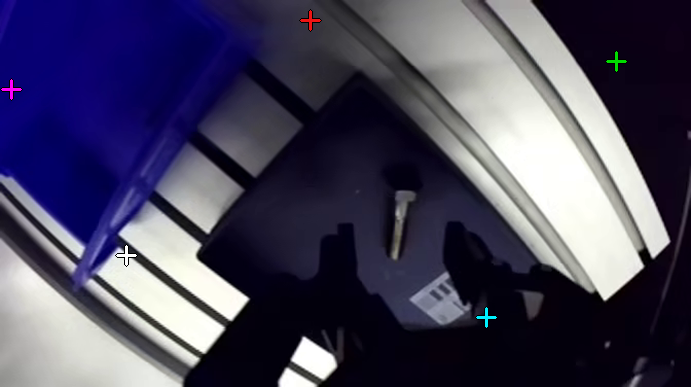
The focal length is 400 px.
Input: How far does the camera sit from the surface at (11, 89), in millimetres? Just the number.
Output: 148
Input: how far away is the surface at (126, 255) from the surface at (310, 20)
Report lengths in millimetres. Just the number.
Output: 193
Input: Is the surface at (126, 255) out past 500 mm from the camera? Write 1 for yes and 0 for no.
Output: 0
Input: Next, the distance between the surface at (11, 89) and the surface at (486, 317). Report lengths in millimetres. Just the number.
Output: 231
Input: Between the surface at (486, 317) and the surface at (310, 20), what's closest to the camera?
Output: surface at (486, 317)
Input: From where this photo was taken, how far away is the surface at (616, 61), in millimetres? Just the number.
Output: 165
